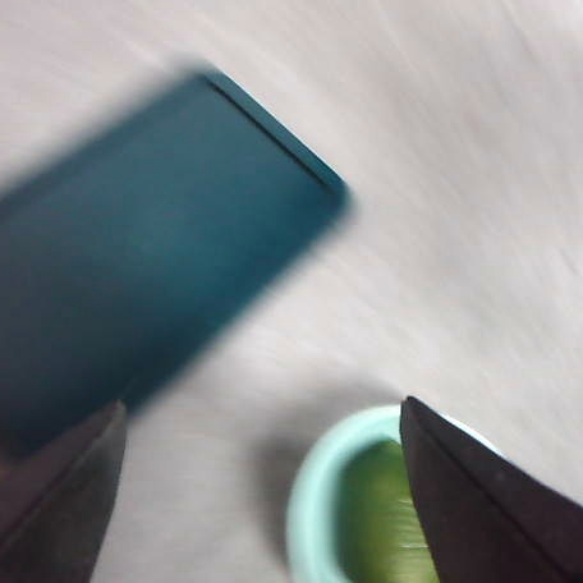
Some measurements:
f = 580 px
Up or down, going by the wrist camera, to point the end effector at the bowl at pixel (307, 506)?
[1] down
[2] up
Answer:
[1]
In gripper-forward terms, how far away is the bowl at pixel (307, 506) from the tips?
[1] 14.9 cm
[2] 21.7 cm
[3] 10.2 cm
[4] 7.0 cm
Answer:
[1]
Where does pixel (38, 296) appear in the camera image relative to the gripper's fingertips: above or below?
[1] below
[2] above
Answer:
[2]
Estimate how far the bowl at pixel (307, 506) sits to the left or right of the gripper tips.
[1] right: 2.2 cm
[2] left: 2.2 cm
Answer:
[1]
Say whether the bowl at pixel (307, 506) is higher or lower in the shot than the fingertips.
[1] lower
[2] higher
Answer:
[1]
